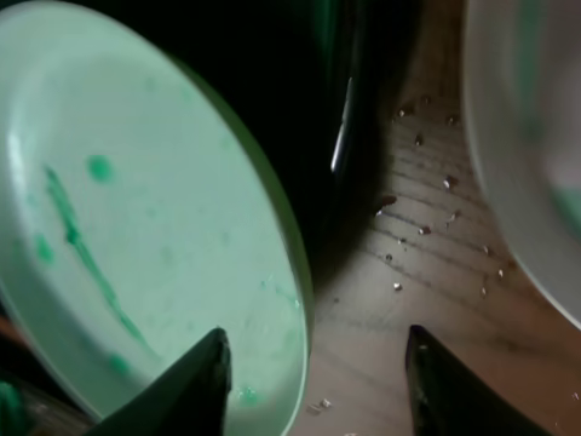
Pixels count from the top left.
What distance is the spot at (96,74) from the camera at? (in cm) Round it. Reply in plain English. The spot at (96,74) is at a depth of 15 centimetres.
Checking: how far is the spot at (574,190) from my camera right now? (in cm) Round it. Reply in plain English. The distance between the lens and the spot at (574,190) is 10 centimetres.
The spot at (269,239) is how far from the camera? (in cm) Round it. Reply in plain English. Measured from the camera, the spot at (269,239) is 14 centimetres away.
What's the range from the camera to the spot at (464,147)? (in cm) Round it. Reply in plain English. From the look of it, the spot at (464,147) is 11 centimetres from the camera.
